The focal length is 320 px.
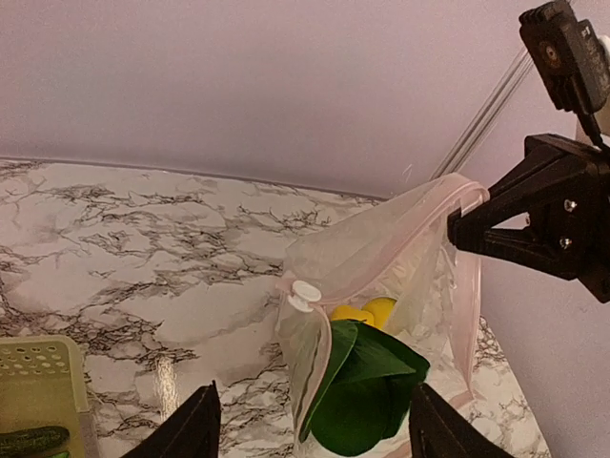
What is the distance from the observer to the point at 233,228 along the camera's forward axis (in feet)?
1.569

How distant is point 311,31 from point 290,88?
0.101 metres

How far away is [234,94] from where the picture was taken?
0.471m

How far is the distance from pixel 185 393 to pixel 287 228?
0.311m

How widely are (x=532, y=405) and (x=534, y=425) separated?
49 millimetres

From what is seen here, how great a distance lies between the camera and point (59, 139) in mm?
406

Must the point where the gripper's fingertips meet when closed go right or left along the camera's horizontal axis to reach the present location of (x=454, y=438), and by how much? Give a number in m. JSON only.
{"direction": "right", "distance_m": 0.032}

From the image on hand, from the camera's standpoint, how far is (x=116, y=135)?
0.446 m

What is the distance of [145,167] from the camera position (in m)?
0.498

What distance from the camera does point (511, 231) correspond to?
0.150 meters

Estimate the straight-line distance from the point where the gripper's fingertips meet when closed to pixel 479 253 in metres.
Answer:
0.111

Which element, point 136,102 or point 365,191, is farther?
point 365,191

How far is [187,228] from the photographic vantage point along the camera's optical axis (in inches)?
17.31

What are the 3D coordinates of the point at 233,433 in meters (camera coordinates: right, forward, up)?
(-0.078, 0.278, -0.201)

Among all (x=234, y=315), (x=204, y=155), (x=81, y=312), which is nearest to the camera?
(x=81, y=312)

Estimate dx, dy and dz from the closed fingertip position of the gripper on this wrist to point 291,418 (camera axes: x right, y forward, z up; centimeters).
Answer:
(-2.3, 22.0, -14.6)

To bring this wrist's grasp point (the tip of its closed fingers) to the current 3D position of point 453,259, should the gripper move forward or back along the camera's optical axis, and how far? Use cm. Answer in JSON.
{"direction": "forward", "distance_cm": 6.8}

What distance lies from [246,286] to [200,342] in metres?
0.103

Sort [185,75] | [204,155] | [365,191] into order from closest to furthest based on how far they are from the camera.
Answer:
[185,75], [204,155], [365,191]

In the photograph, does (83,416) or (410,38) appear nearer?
(83,416)

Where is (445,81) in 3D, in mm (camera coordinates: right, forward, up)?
(268, 555, 306)

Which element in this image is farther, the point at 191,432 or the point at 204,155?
the point at 204,155

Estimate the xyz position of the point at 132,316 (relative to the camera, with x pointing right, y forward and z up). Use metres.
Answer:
(-0.200, 0.317, -0.091)

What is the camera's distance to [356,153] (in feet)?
2.081

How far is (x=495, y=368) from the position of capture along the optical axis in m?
0.497

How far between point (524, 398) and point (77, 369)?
2.270 ft

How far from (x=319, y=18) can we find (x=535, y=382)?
759 mm
